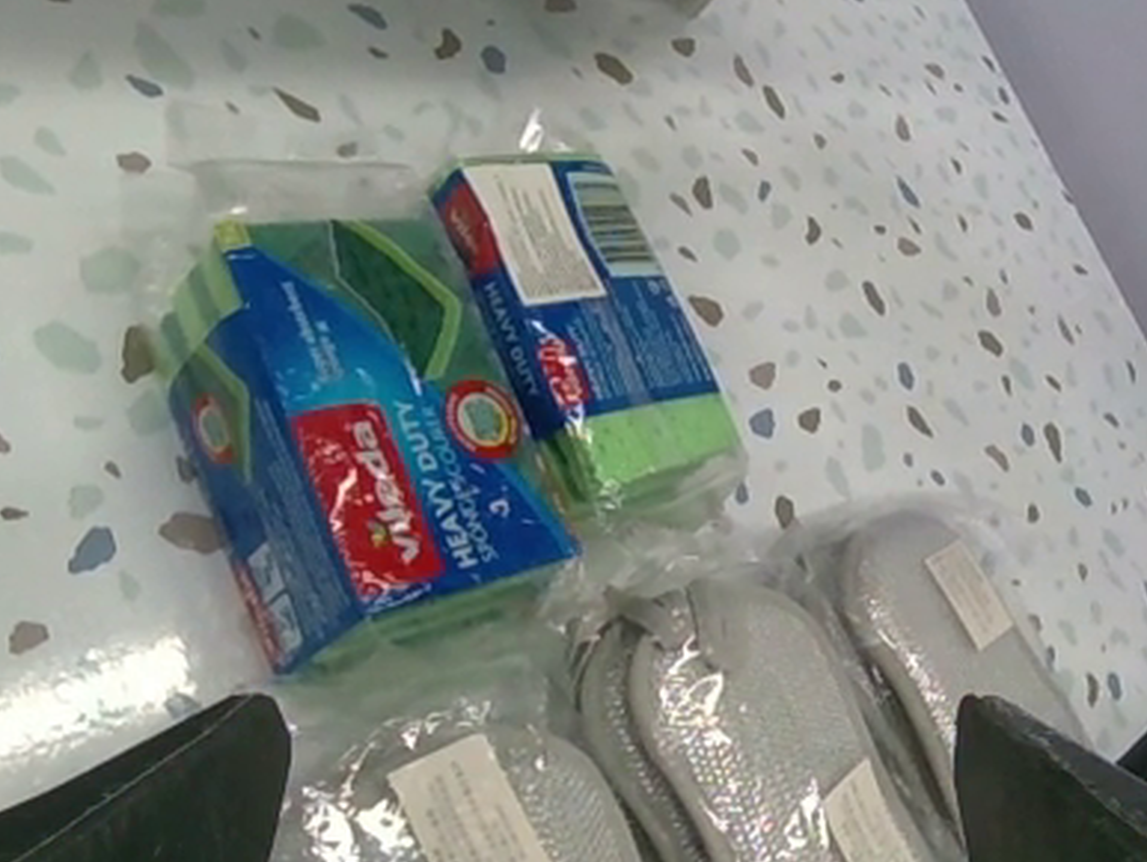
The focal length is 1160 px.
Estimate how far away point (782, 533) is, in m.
0.491
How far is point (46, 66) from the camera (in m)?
0.358
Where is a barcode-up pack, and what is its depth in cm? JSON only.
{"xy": [604, 361], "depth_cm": 36.7}
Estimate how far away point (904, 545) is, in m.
0.449
